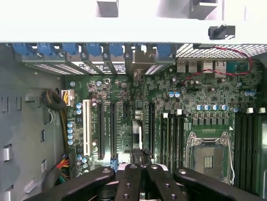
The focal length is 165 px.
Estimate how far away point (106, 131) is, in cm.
26.4
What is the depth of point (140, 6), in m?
0.27
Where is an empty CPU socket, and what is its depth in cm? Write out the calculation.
Location: (208, 157)
Opposite edges: (186, 157), (230, 157)
Size in the image = 230 - 186 = 44 px
Real size ≈ 7.6 cm
Distance = focal length × real size / size in the image = 165 × 7.6 / 44 = 28.5 cm
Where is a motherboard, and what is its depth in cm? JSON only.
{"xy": [121, 90], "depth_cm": 26.3}
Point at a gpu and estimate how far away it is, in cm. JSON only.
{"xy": [137, 130], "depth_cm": 26.1}
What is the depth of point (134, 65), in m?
0.17
